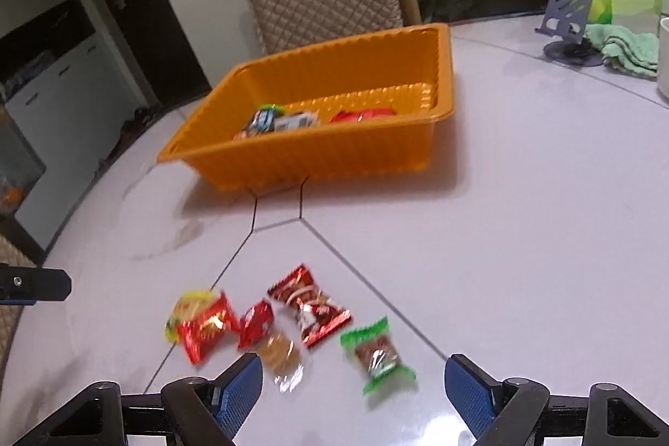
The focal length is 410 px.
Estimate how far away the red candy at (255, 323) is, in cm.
26.6
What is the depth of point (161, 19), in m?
2.37
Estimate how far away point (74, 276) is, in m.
0.39
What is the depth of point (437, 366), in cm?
22.4
